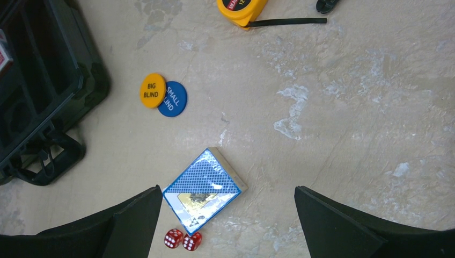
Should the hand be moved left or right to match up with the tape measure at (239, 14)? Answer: right
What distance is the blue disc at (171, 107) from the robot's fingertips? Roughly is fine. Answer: 199 mm
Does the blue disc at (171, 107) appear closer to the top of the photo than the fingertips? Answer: yes
